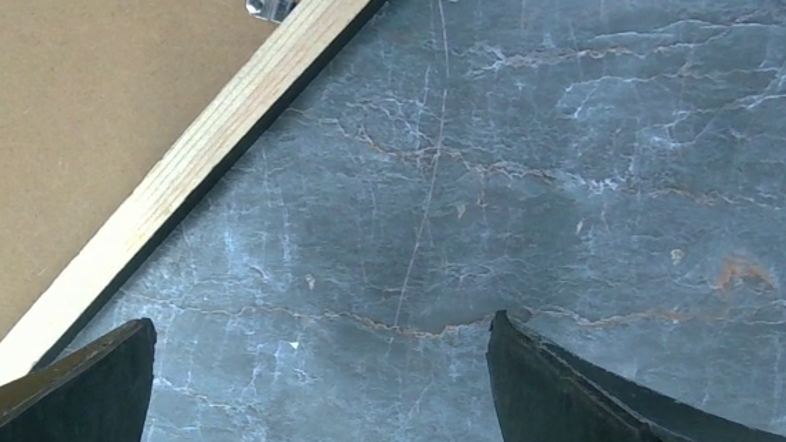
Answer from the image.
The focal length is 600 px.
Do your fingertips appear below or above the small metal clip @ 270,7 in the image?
below
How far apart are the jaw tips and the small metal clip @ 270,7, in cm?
11.3
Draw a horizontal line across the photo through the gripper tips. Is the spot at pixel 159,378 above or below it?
below
